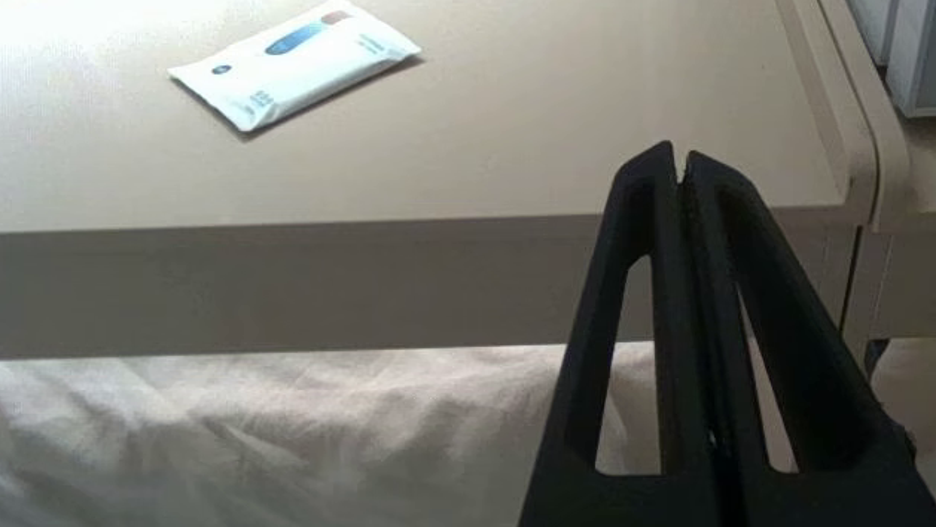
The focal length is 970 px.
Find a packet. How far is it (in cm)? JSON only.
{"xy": [287, 67], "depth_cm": 59.1}
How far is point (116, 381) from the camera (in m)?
0.822
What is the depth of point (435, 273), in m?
0.507
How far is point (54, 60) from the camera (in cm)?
61.9
